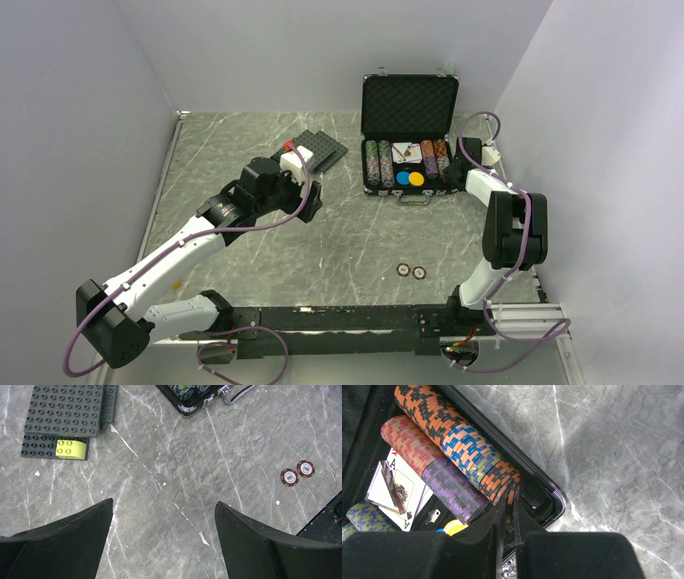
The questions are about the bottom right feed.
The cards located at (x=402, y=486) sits 15.4 cm from the gripper's fingertips.
